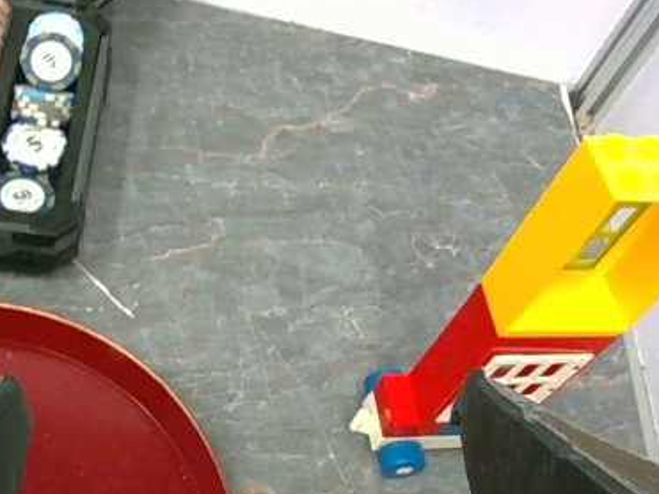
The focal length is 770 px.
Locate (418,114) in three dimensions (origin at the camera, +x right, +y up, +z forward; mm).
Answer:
(73, 110, 669)

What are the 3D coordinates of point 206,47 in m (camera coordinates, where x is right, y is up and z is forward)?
(-0.104, 0.167, 0.652)

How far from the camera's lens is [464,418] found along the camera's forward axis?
0.150 meters

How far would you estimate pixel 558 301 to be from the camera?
36.4 cm

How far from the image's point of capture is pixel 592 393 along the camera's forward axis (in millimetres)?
539

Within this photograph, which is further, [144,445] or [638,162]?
[144,445]

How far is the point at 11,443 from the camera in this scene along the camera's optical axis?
0.131 m

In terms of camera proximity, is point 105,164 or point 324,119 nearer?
point 105,164

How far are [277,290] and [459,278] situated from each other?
0.453 ft

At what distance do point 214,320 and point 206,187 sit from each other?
11.4cm

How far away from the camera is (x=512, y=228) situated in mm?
615

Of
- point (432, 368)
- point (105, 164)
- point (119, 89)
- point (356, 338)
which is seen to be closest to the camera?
point (432, 368)

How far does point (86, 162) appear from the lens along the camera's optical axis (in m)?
0.489

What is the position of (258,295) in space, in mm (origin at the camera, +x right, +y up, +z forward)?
(-48, -33, 510)

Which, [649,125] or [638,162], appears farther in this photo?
[649,125]

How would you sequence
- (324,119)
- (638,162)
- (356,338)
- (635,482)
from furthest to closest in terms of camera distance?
(324,119) → (356,338) → (638,162) → (635,482)

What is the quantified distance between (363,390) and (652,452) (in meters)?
0.212

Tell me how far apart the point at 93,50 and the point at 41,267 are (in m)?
0.169

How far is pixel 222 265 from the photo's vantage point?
20.37 inches

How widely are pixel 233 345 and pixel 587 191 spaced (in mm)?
254

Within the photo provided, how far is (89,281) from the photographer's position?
1.578 ft

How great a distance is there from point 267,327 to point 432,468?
0.444 ft

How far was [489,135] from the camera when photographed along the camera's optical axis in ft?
2.220
